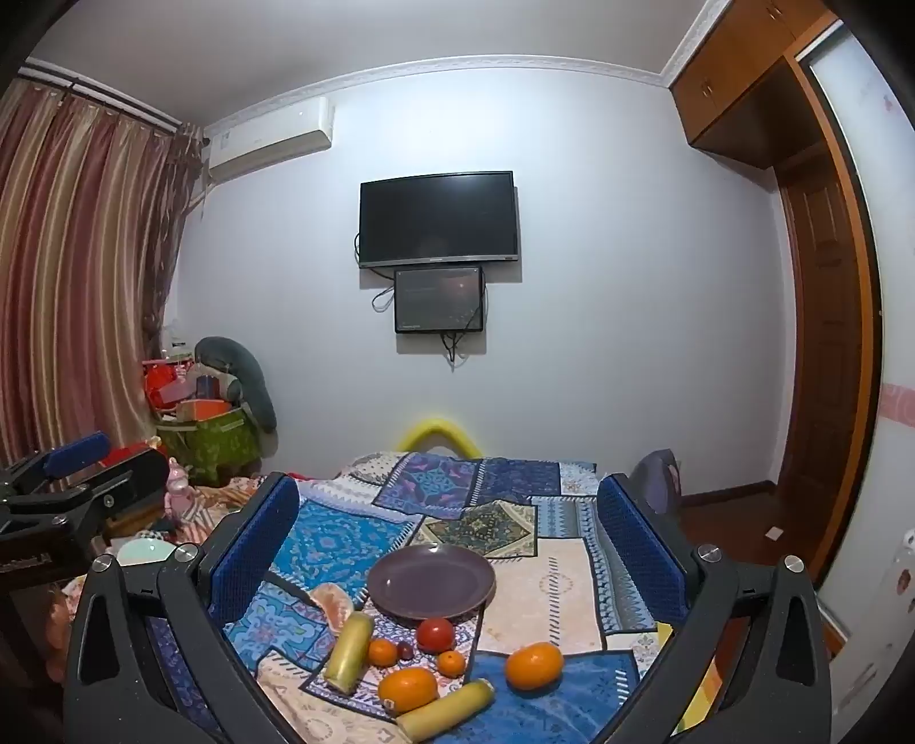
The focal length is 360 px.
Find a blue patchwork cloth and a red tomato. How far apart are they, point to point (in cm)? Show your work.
Blue patchwork cloth: at (427, 484), depth ≈ 83.1 cm
Red tomato: at (433, 634), depth ≈ 34.5 cm
Gap in the image plane ≈ 6.1 cm
Depth gap = 83.1 − 34.5 = 48.6 cm
Total distance = √(gap in the image plane² + depth gap²) = √(6.1² + 48.6²) = 49.0 cm
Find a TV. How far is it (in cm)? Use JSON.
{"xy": [456, 215], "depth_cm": 146.5}
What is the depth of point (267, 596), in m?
0.402
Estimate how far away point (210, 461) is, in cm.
134.9
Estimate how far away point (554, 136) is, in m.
1.404
